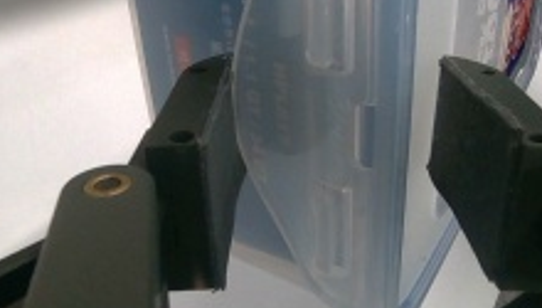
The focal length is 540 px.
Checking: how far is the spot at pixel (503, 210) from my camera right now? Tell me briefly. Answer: Looks like 8.3 centimetres.
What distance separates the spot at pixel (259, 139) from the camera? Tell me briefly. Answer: 13.0 centimetres, roughly.
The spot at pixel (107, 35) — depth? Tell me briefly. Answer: About 25.5 centimetres from the camera.
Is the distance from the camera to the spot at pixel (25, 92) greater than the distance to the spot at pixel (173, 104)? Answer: Yes.
